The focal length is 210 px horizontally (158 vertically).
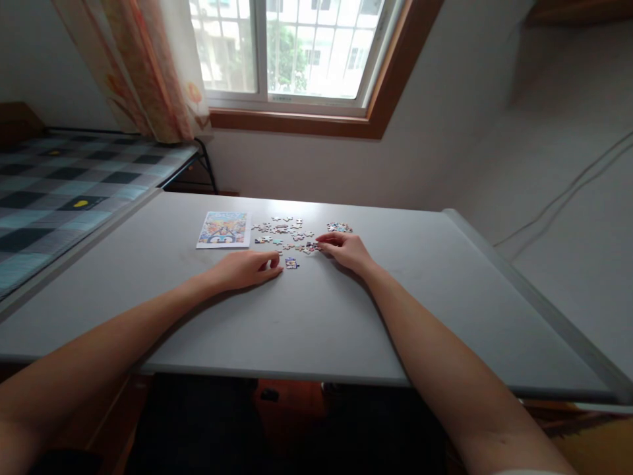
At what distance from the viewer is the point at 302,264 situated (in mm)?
395

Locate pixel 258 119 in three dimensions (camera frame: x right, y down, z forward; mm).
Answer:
(-298, -789, 1029)

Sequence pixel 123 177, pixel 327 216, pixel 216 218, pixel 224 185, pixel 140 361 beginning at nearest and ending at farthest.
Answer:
pixel 140 361 < pixel 216 218 < pixel 327 216 < pixel 123 177 < pixel 224 185

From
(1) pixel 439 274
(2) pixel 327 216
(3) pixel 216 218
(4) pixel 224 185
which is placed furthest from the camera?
(4) pixel 224 185

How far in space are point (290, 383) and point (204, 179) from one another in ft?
4.426

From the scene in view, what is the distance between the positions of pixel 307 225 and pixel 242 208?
18.0cm

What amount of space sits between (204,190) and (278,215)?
997 mm

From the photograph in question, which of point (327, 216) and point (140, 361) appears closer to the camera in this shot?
point (140, 361)

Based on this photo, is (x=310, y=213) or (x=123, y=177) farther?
(x=123, y=177)

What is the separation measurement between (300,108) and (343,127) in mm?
251

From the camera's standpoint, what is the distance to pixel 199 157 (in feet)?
3.457

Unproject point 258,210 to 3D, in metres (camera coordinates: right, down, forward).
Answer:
(-0.148, -0.090, 0.513)

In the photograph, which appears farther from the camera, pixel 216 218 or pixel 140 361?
pixel 216 218

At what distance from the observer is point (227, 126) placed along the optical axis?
1028mm

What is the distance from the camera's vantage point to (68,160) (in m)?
0.758

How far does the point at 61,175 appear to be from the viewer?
68.8cm

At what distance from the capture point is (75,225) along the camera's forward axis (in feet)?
1.632

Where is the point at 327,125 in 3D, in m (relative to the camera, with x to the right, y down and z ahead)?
(0.051, -0.754, 1.077)

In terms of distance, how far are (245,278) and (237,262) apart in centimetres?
3.5

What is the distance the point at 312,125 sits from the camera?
3.531 ft

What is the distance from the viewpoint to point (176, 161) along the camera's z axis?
856mm

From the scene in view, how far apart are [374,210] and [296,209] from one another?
0.205 metres

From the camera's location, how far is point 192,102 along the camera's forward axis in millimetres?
914
